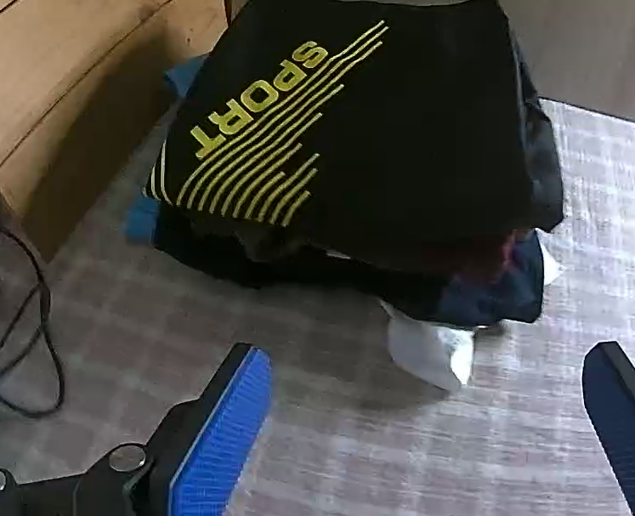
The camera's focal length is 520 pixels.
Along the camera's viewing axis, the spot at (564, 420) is 302 millimeters out.
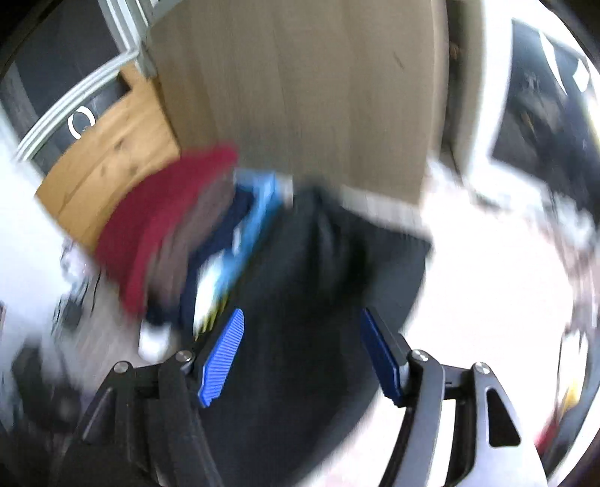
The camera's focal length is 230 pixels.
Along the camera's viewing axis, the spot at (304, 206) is 316 millimeters out.
